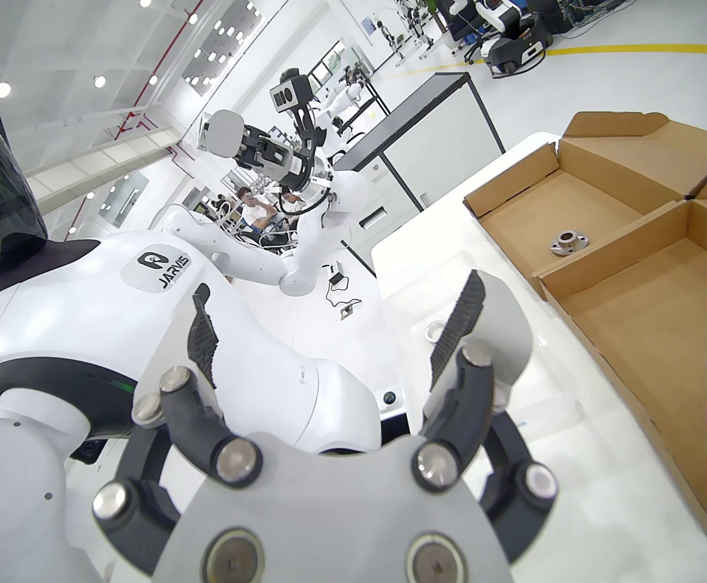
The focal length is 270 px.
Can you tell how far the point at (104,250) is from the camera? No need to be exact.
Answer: That's 0.33 m.
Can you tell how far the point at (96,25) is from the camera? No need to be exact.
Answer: That's 2.98 m.
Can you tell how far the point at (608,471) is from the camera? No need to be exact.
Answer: That's 0.26 m.
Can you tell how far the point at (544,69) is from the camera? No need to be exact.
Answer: That's 2.29 m.
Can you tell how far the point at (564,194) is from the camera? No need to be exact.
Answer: That's 0.52 m.
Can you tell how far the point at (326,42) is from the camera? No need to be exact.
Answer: That's 4.26 m.
